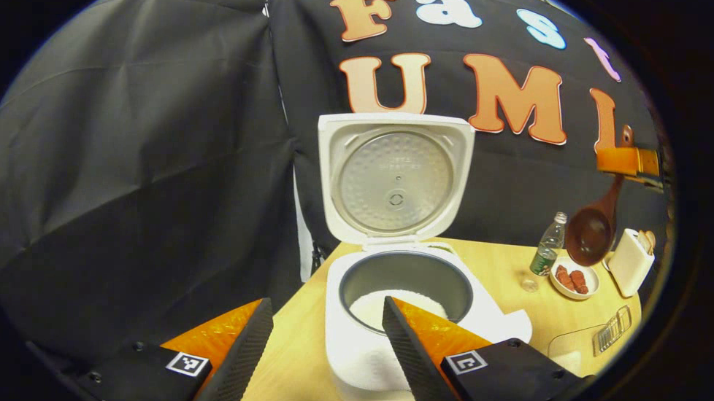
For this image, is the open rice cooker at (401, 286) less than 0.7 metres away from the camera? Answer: yep
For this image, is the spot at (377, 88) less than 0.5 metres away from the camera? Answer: nope
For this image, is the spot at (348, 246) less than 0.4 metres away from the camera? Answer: nope
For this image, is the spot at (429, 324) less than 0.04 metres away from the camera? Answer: nope
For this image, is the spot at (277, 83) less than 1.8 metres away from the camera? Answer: yep
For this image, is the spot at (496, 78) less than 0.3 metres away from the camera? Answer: nope
